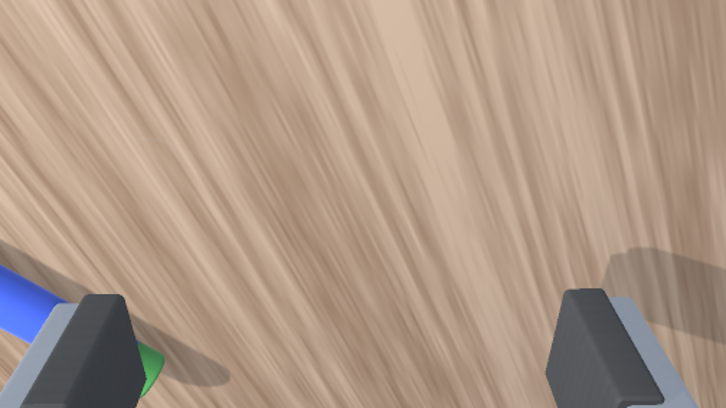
Question: Need depth of pixel (591, 284) from the camera. Give it in m. Just the number.
Answer: 0.212

Question: Along the viewing direction, how far away is pixel (503, 208)? Give it in m. Just the number.
Answer: 0.196

Question: how far past pixel (218, 162) is pixel (218, 385), depth-wise
Give it in m. Just the number.
Answer: 0.053

Question: how far apart pixel (218, 162) and pixel (605, 142)
Give it in m. Just the number.
Answer: 0.122

Question: In this picture, how far from the camera is pixel (290, 123)? Give it in m. Just the number.
Answer: 0.180

Question: Camera distance of pixel (605, 142)? Give it in m. Just the number.
Answer: 0.183

Question: Please give distance of pixel (503, 208) from pixel (290, 123). Give it in m. Just the number.
Answer: 0.076

